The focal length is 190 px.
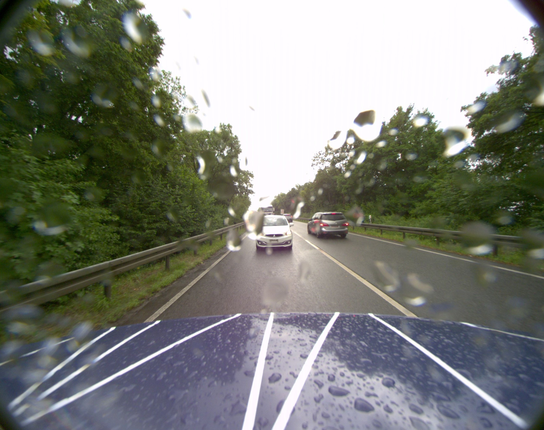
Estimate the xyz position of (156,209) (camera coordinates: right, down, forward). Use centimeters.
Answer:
(-468, -31, 767)

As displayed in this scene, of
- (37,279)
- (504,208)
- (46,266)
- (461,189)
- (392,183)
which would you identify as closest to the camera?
(37,279)

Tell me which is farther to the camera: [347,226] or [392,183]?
[392,183]

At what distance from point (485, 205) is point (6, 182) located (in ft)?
49.6

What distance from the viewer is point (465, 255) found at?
22.2 feet

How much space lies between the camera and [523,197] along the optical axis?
7414 millimetres

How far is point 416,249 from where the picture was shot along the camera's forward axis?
8130 millimetres

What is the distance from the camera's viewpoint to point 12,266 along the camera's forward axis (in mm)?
2997

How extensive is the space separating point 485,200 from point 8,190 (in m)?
14.9

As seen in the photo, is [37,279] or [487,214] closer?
[37,279]

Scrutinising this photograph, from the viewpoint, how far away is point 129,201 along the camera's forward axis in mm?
7230

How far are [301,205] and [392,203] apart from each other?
38.8 metres

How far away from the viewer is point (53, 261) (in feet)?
10.8

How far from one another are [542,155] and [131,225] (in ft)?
54.5

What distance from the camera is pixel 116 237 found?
6876 millimetres

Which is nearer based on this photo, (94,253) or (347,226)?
(94,253)

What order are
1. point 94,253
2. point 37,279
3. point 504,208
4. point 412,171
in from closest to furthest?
1. point 37,279
2. point 94,253
3. point 504,208
4. point 412,171

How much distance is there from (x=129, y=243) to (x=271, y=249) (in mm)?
5522

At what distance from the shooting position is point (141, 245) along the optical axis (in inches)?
290

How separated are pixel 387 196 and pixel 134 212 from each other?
18.5 meters

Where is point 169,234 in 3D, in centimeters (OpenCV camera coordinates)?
(-417, 68, 772)

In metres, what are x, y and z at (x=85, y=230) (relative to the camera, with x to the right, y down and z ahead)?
(-4.33, 0.30, 4.42)

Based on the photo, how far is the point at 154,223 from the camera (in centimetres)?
750
